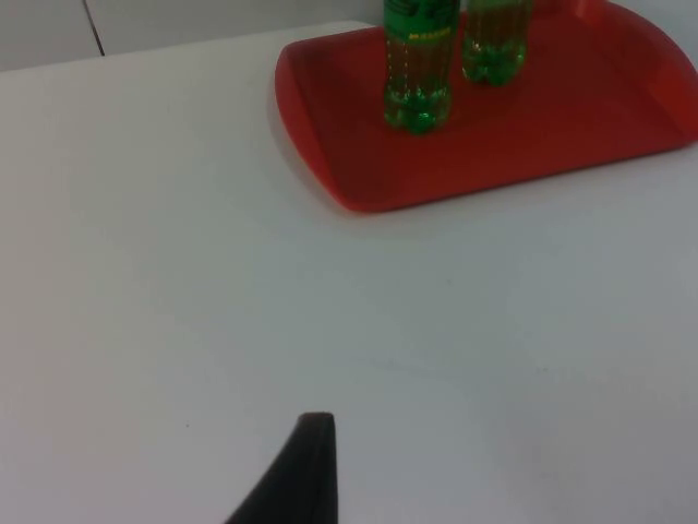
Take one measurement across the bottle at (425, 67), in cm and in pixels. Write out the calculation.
True span ~ 5.3 cm
Endpoints: (387, 67), (449, 67)
Span in pixels = 449 - 387 = 62 px
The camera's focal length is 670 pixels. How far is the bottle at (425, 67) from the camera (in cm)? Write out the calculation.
Distance from the camera = focal length * true span / span in pixels = 670 * 5.3 / 62 = 57.3 cm
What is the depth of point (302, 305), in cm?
49.6
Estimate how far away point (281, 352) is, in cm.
47.0
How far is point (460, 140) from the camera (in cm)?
61.0
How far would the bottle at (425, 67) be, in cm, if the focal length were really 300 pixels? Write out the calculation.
Distance from the camera = focal length * true span / span in pixels = 300 * 5.3 / 62 = 25.6 cm
